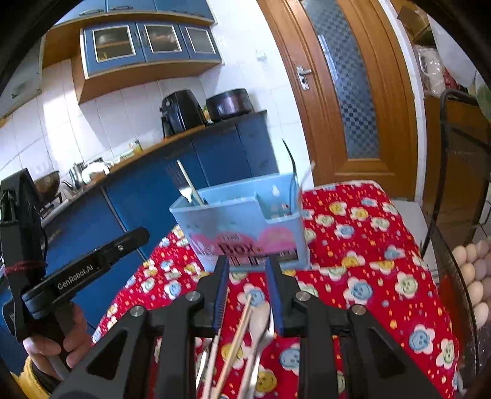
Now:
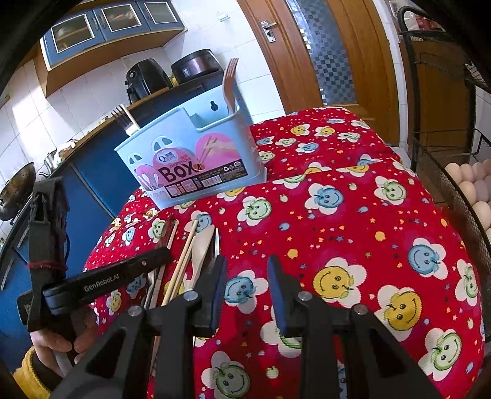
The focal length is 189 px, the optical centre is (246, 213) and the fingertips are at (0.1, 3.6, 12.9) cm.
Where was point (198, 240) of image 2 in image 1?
[255, 314]
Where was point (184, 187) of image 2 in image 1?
[238, 261]
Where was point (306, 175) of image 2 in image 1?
[346, 268]
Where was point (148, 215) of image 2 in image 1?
[191, 272]
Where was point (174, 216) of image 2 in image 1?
[225, 284]
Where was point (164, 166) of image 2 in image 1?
[225, 243]
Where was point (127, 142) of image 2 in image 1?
[188, 211]
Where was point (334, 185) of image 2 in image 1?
[367, 280]
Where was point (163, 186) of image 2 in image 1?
[217, 255]
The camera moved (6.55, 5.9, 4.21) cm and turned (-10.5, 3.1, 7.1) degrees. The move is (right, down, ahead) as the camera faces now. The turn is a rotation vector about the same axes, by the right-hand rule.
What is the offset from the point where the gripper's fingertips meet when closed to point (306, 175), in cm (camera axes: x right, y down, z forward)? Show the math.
Match in image 1: (346, 268)
Lens distortion: too large to triangulate
Depth ≈ 20.1 cm
Right of the camera ≈ 6.7 cm
Down from the camera ≈ -4.3 cm
Offset = (right, down, depth) - fingertips = (6.7, -4.3, 20.1) - (0.1, 3.6, 12.9) = (6.6, -7.9, 7.2) cm
Between the fingers? no
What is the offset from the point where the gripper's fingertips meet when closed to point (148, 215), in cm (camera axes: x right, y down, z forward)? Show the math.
Match in image 1: (191, 272)
Lens distortion: too large to triangulate
Depth ≈ 31.1 cm
Right of the camera ≈ -17.7 cm
Down from the camera ≈ 0.5 cm
Offset = (right, down, depth) - fingertips = (-17.7, 0.5, 31.1) - (0.1, 3.6, 12.9) = (-17.8, -3.1, 18.2) cm
Between the fingers? no
